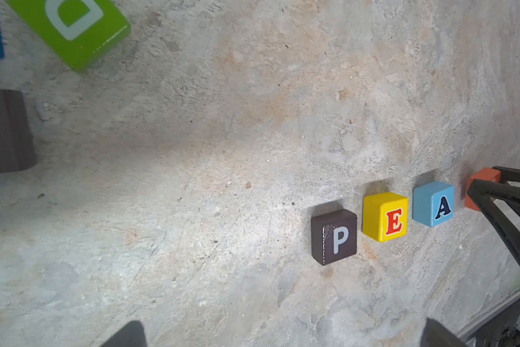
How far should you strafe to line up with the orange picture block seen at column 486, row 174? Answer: The TCP must translate sideways to align with the orange picture block seen at column 486, row 174, by 0.192 m to the right.
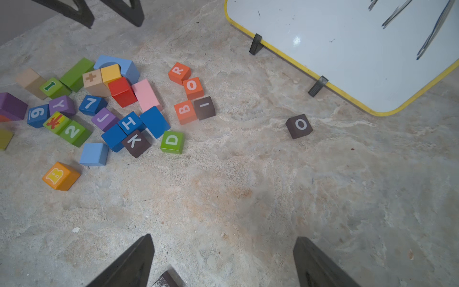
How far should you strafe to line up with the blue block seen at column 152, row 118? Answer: The TCP must translate sideways to align with the blue block seen at column 152, row 118, by 0.115 m to the left.
